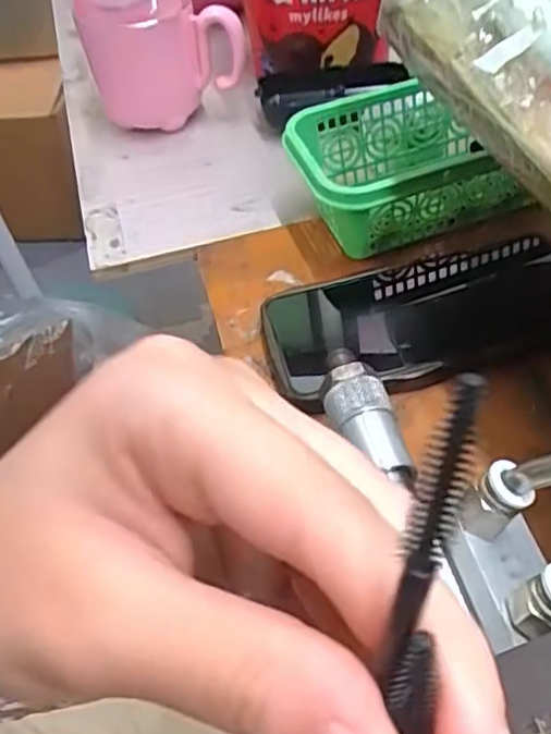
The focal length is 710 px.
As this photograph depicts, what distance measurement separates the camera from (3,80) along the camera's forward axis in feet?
4.775

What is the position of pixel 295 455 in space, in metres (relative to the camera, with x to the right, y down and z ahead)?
(0.003, 0.014, 0.108)

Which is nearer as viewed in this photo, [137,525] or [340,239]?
[137,525]

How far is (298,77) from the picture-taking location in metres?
0.533

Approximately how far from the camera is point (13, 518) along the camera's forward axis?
0.118 m

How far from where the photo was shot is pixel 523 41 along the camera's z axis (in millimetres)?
275

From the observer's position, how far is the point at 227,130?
1.741 feet

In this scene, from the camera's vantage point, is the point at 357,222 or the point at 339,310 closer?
the point at 357,222

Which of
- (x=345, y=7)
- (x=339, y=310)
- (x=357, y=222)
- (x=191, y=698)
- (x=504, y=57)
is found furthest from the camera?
(x=345, y=7)

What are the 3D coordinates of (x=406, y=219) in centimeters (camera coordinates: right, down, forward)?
(7.4, -8.2, 39.7)

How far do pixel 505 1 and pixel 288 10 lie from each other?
9.27 inches

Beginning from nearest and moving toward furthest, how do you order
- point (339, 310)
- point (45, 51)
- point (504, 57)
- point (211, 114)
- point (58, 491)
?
point (58, 491) < point (504, 57) < point (339, 310) < point (211, 114) < point (45, 51)

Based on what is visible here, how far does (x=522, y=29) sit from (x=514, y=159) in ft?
0.198

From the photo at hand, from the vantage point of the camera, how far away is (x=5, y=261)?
1.360m

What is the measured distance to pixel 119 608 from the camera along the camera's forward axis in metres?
0.107

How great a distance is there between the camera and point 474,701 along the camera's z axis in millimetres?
85

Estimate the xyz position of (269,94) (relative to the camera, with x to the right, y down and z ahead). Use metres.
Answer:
(-0.003, -0.198, 0.525)

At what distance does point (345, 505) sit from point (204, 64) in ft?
1.551

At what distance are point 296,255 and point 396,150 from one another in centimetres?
9.2

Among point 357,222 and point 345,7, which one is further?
point 345,7

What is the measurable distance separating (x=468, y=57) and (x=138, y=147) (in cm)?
30.1

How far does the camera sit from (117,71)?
1.650 ft

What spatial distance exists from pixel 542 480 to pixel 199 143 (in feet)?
1.354
